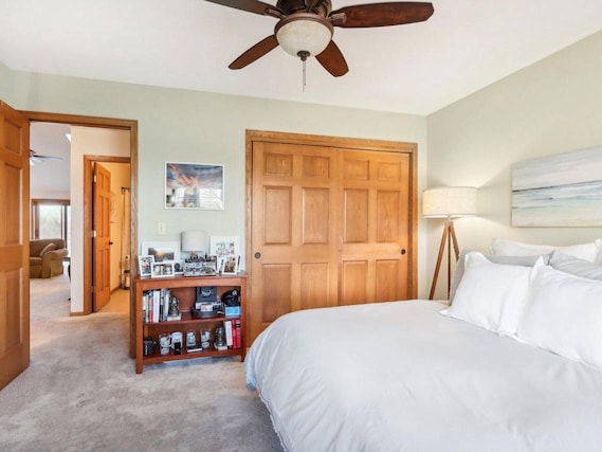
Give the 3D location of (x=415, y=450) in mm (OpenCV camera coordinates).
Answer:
(284, 557, 865)

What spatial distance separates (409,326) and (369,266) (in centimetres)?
190

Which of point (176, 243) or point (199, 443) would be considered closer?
point (199, 443)

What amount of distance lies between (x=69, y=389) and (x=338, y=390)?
86.4 inches

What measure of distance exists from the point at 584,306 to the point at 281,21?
1747 mm

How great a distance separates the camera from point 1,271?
2.35 meters

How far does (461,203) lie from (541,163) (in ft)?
2.02

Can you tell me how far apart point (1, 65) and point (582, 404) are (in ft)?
12.6

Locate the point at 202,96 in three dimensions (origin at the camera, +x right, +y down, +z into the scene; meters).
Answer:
(-0.89, -1.17, 3.14)

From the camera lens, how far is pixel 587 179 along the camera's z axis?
2.22 m

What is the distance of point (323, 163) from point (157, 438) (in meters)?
2.62

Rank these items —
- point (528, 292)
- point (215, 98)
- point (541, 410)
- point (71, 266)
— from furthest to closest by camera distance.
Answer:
point (71, 266)
point (215, 98)
point (528, 292)
point (541, 410)

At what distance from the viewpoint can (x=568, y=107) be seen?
7.73 ft

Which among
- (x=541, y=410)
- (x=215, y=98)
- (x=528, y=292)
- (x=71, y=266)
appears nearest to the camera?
(x=541, y=410)

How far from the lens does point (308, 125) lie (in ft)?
11.2

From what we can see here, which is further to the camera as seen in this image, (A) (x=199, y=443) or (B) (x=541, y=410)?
(A) (x=199, y=443)

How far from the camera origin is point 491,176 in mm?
2973

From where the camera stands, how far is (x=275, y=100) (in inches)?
131

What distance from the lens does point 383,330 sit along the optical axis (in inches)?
66.6

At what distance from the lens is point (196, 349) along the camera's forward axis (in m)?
2.90

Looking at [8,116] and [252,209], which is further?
[252,209]

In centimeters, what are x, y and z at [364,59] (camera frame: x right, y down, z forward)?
(46, -121, 253)

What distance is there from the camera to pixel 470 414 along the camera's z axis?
3.22ft
